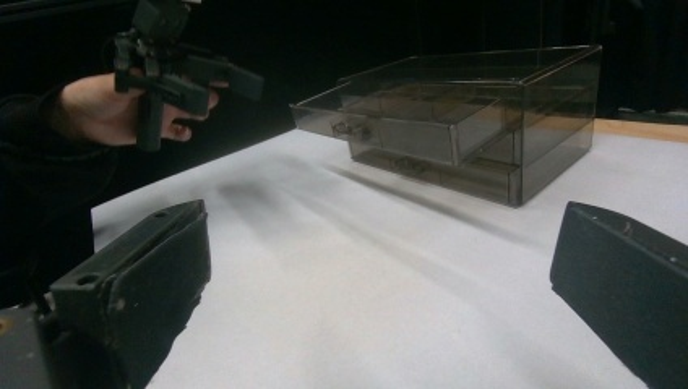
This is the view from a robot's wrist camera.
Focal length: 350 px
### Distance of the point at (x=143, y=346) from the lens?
Approx. 0.07 m

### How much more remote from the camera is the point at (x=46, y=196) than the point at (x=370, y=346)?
Approx. 0.17 m

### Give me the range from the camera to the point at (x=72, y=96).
Approx. 0.35 m

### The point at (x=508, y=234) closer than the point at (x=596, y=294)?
No

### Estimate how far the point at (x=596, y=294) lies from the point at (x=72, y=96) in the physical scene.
Approx. 0.44 m

